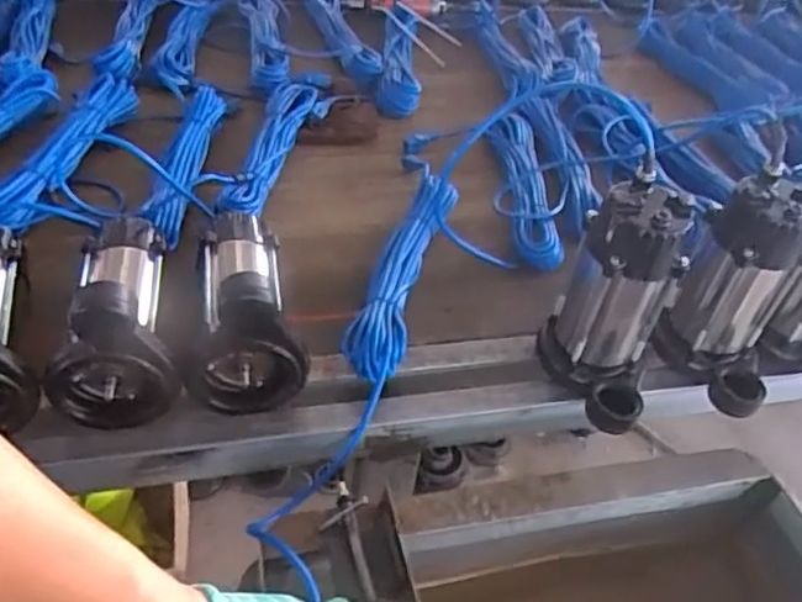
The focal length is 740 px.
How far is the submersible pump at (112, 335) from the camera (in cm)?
77.9
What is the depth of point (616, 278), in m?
0.730
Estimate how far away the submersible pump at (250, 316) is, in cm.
81.4
